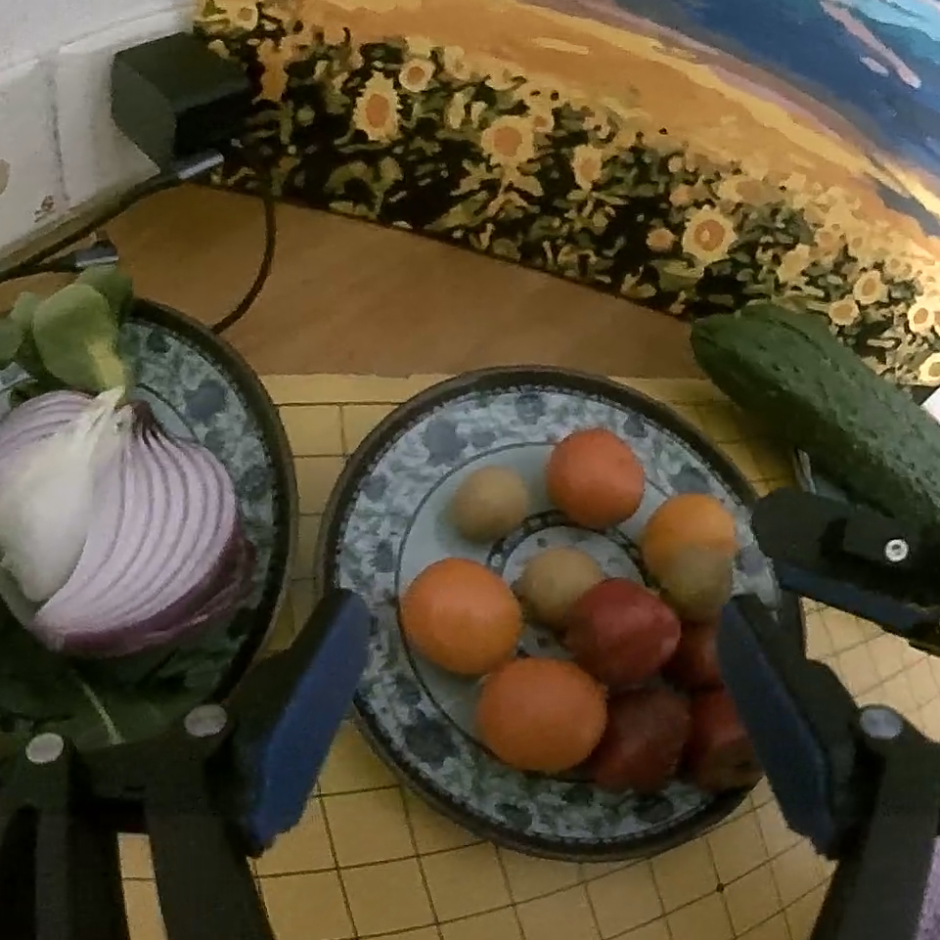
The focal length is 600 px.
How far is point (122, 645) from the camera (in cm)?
10.4
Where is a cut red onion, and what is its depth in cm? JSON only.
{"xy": [124, 529], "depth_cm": 11.5}
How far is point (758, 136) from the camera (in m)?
0.240
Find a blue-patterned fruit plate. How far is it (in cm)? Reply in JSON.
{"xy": [408, 461], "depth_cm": 20.1}
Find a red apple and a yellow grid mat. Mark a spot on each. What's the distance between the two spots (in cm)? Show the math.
Red apple: at (623, 632), depth ~ 15.4 cm
Yellow grid mat: at (564, 930), depth ~ 13.8 cm
Gap across the image ~ 9.9 cm
Depth gap = 15.4 - 13.8 = 1.6 cm
Total distance = sqrt(gap across the image**2 + depth gap**2) = sqrt(9.9**2 + 1.6**2) = 10.0 cm
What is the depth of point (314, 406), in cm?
21.3
